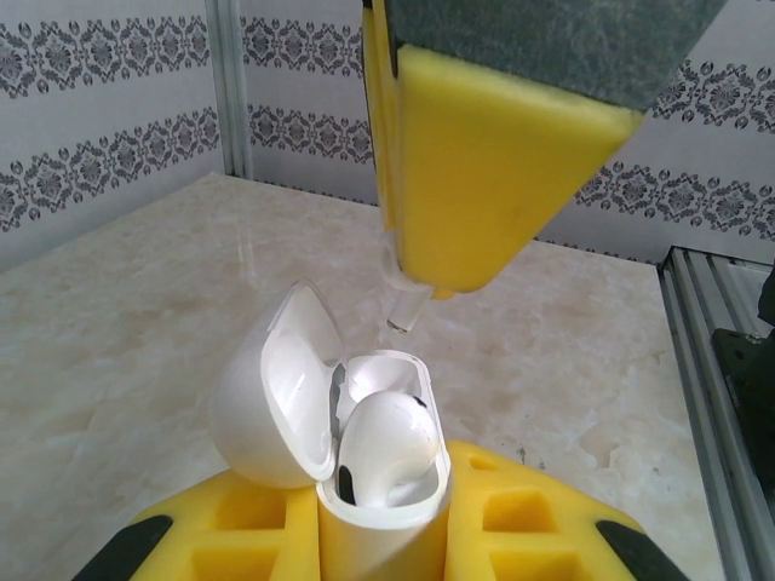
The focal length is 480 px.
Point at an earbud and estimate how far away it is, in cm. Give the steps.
Pixel: (391, 444)
Edges: (341, 445), (436, 455)
Apparent size = sqrt((436 - 341)^2 + (455 - 445)^2) = 96 px
Physical size ≈ 1.4 cm
Distance = focal length * physical size / apparent size = 480 * 1.4 / 96 = 7.0 cm
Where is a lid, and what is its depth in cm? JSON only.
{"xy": [270, 420], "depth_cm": 6.1}
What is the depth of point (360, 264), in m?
0.586
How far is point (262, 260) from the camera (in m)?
0.580
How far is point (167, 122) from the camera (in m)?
0.715
